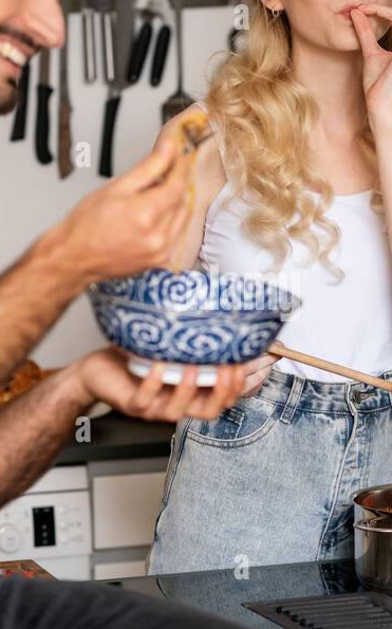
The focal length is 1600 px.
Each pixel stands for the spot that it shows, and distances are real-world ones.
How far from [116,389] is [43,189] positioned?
5.87ft

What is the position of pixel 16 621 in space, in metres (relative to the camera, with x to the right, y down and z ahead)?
(-0.14, 0.24, 1.24)

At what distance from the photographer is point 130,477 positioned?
2.71 m

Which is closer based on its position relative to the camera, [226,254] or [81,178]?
[226,254]

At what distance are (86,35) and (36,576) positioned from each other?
5.10 feet

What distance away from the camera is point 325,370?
5.87ft

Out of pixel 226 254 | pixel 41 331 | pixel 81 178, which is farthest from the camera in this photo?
pixel 81 178

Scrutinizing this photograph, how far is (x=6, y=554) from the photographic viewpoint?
272 centimetres

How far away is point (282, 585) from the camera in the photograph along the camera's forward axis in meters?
1.71

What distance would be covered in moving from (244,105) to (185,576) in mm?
619

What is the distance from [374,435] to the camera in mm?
1882

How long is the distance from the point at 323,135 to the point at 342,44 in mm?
129

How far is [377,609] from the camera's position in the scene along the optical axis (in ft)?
5.13

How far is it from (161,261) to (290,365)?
2.49ft

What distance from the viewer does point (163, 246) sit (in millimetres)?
1135

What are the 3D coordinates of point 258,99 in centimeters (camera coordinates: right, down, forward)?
(8, -27, 202)

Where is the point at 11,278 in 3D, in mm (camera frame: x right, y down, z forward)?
(-129, -25, 1117)

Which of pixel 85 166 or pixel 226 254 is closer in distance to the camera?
pixel 226 254

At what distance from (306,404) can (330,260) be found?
197 mm

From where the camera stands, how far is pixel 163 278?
1.27 meters

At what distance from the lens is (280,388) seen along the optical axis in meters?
1.88

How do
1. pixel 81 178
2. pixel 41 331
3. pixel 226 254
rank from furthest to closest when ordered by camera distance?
pixel 81 178 > pixel 226 254 > pixel 41 331
